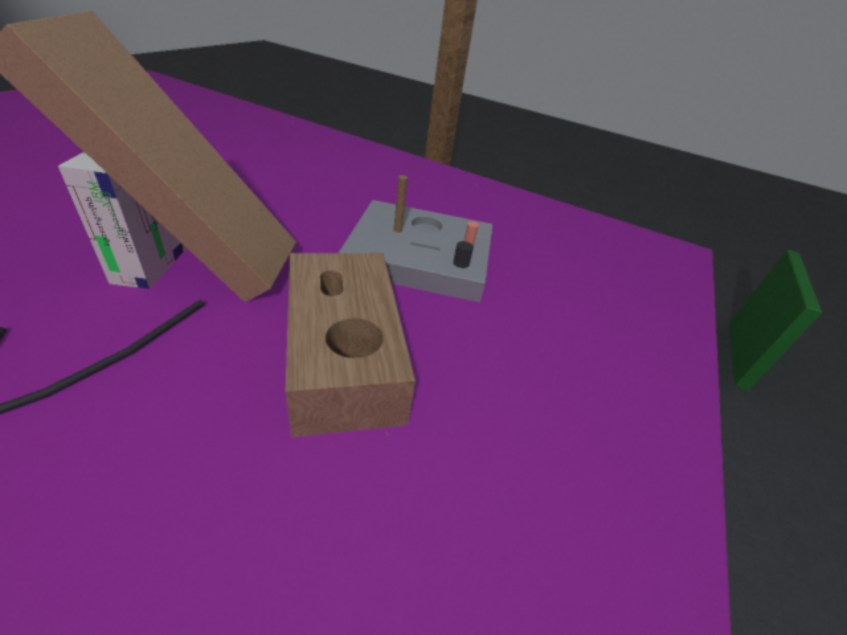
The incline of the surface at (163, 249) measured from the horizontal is 90 deg.
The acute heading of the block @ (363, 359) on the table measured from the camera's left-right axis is 78 deg.
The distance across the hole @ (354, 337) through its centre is 4cm.
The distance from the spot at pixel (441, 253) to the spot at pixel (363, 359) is 18cm.
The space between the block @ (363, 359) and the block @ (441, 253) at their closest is 2cm.
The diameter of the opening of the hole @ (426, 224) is 3cm.
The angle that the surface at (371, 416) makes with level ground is 90 deg.
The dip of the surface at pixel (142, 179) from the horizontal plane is 90 deg.
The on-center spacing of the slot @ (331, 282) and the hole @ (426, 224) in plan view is 17cm.
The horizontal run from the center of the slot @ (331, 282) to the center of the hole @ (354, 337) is 6cm.
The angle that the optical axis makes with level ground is 40 deg.
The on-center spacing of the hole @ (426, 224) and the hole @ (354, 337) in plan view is 21cm.
